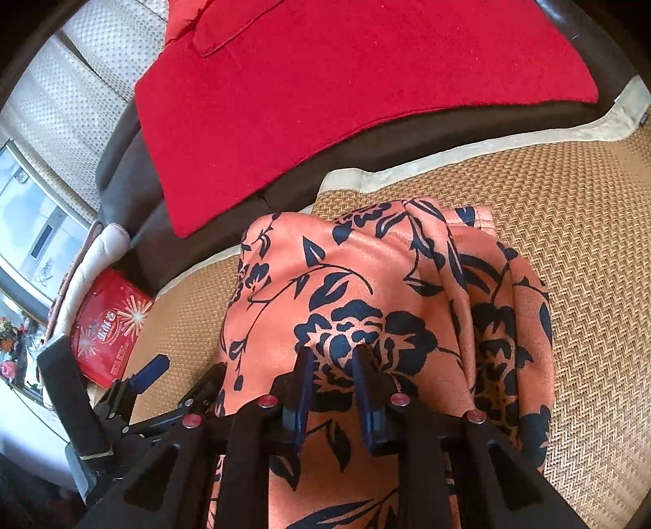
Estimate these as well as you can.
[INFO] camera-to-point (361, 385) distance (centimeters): 8.9
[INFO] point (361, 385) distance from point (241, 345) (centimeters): 9.7
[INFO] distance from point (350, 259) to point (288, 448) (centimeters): 11.0
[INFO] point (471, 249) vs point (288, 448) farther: point (471, 249)
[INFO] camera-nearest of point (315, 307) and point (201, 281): point (315, 307)
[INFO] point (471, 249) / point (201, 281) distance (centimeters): 43.4
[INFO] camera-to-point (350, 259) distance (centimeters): 15.0
